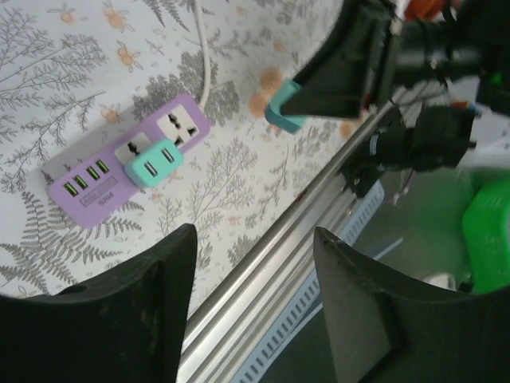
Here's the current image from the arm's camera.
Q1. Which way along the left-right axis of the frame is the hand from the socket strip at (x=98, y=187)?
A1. Right

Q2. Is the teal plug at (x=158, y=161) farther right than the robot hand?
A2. No

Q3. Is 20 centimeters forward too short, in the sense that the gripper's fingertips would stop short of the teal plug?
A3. No

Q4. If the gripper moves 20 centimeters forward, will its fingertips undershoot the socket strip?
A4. No

